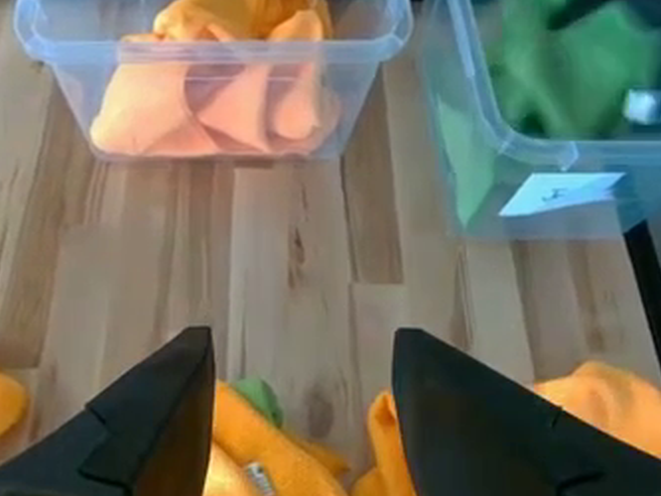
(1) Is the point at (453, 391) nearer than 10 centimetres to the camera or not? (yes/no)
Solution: Yes.
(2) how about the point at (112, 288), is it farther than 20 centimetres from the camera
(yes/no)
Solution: Yes.
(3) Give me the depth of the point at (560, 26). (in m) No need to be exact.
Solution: Around 0.48 metres.
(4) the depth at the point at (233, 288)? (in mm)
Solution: That's 480 millimetres.
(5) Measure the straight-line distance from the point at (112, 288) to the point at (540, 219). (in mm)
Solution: Roughly 322 millimetres in a straight line.
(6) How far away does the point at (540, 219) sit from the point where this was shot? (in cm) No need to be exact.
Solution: 49 centimetres.
